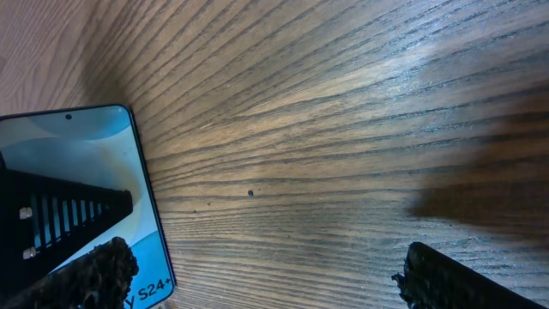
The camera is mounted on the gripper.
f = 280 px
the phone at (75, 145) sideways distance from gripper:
Left: 12.7 cm
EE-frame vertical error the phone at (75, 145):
Up: 0.2 cm
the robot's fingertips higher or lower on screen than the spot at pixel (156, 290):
Higher
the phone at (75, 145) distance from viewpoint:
17.7 cm
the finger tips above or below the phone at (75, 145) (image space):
Below
